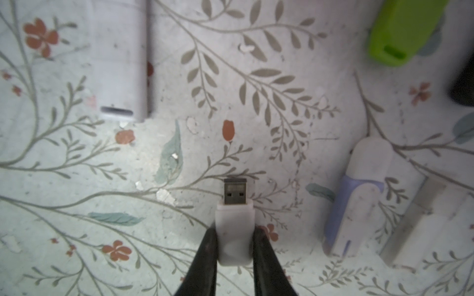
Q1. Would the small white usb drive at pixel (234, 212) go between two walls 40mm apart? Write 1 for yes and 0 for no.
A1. 1

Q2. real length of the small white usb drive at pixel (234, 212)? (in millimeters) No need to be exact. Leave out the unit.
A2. 49

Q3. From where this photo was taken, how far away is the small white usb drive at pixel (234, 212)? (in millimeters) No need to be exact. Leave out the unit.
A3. 87

